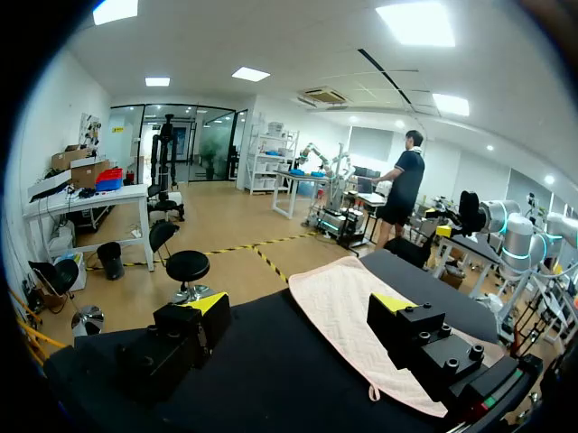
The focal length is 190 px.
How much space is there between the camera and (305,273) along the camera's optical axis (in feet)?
1.775

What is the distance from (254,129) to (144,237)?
3.057 m

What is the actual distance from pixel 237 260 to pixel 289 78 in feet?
9.016

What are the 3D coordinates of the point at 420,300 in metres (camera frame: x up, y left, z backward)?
(-0.255, -0.407, -0.497)

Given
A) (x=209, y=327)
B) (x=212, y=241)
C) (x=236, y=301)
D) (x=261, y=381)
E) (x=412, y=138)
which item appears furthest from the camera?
(x=212, y=241)

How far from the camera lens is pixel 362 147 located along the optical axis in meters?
4.430

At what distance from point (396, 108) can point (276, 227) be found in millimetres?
2923

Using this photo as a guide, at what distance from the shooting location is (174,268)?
963 mm

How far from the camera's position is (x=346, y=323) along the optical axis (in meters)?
0.395

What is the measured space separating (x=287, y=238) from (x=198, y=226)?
1190 mm

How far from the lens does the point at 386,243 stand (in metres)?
1.974

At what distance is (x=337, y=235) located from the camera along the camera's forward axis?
100.43 inches

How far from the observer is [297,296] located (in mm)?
449

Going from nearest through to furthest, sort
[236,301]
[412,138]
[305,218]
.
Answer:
[236,301]
[412,138]
[305,218]

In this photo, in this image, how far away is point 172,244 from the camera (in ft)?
5.769

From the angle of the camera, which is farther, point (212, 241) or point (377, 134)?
point (377, 134)

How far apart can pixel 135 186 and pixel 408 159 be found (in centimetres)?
255.2

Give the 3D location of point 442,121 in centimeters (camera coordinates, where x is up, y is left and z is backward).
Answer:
(165.3, -234.6, -208.1)

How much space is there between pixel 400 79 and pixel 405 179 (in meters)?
1.389

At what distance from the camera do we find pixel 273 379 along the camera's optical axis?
0.244 metres

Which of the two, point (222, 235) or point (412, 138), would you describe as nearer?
point (412, 138)

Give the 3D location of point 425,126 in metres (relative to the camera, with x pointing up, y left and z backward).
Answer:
(1.875, -2.496, -2.724)

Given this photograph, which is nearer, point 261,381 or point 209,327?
point 209,327
